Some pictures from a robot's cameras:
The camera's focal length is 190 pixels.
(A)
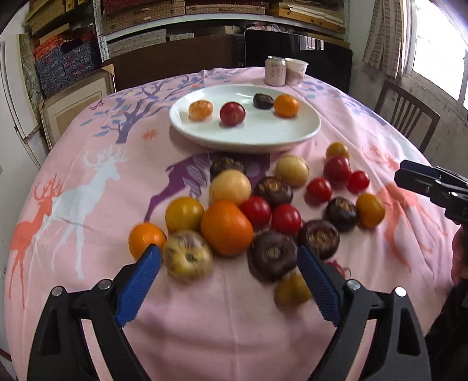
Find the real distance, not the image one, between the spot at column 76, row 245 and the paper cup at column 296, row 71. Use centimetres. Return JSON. {"value_cm": 64.3}
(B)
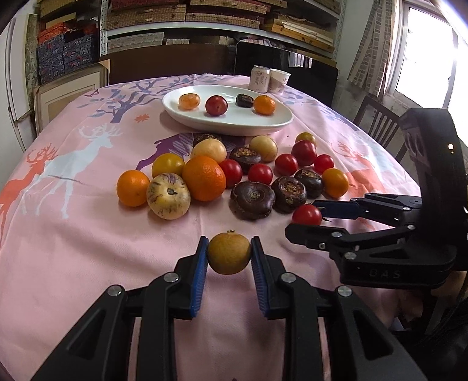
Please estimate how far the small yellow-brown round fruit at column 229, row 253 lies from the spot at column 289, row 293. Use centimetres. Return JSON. {"value_cm": 4.5}
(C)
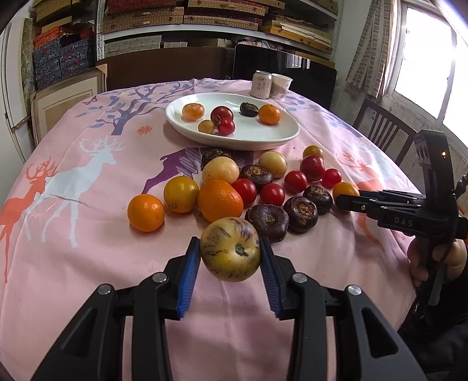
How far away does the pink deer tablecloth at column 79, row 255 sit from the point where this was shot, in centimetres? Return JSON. {"value_cm": 12.6}
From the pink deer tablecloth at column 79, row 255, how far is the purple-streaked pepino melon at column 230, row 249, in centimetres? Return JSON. {"value_cm": 15.0}
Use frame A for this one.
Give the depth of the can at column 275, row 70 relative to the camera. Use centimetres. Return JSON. {"value_cm": 46.0}
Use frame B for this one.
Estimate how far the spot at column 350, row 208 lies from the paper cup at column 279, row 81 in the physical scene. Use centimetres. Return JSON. {"value_cm": 53.9}
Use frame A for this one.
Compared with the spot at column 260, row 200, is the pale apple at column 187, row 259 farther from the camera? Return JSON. {"value": false}
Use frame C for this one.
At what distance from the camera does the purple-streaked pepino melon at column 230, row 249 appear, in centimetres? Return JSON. {"value_cm": 9.9}
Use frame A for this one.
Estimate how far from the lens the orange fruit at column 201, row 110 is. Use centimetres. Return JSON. {"value_cm": 29.5}
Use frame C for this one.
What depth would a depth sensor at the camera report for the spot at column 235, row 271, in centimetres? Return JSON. {"value_cm": 9.7}
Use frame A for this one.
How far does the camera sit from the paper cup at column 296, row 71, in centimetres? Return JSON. {"value_cm": 46.5}
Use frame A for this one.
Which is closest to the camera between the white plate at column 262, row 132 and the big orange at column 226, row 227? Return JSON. {"value": "big orange"}
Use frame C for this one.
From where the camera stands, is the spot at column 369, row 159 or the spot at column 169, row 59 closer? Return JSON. {"value": "spot at column 369, row 159"}
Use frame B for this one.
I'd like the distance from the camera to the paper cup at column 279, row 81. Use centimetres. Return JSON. {"value_cm": 54.4}
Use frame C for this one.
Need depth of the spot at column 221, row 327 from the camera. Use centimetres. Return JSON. {"value_cm": 11.2}
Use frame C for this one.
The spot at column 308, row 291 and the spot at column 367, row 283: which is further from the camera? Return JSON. {"value": "spot at column 367, row 283"}
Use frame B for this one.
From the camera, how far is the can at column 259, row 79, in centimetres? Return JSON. {"value_cm": 53.2}
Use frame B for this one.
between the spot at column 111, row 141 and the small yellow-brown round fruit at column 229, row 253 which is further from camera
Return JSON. {"value": "spot at column 111, row 141"}
